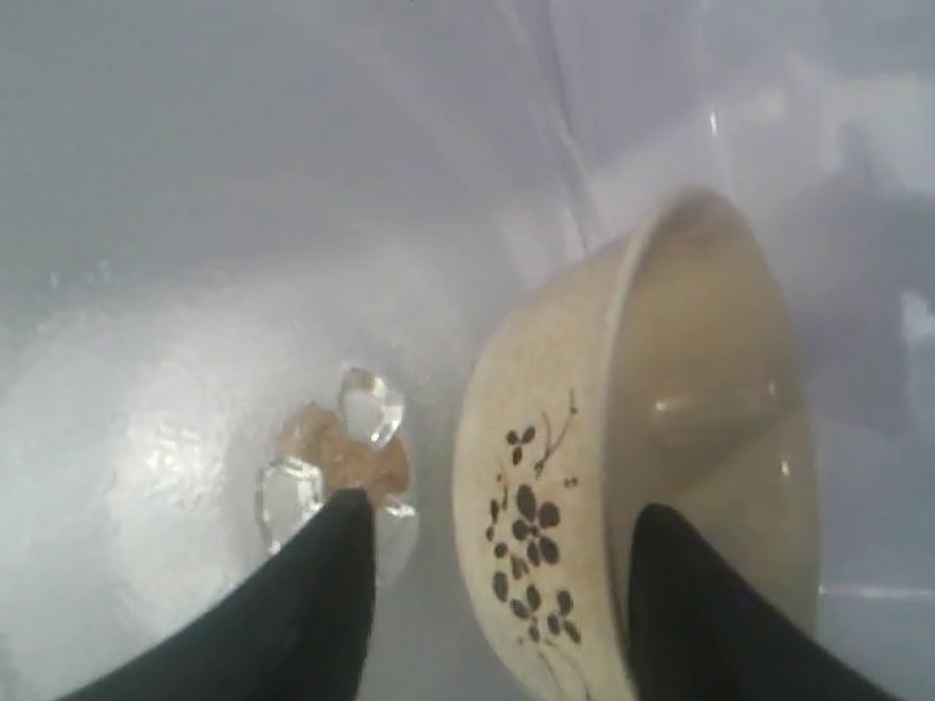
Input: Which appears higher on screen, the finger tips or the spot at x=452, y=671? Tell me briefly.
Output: In the image, the finger tips appear higher than the spot at x=452, y=671.
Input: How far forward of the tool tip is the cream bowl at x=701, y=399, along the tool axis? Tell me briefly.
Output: The approach depth from the fingertips to the cream bowl at x=701, y=399 is about 8.2 cm.
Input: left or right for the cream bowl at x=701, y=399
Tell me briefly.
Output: The cream bowl at x=701, y=399 lies to the gripper's right.
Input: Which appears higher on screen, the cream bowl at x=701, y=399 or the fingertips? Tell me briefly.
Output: In the photo, the cream bowl at x=701, y=399 appears higher than the fingertips.
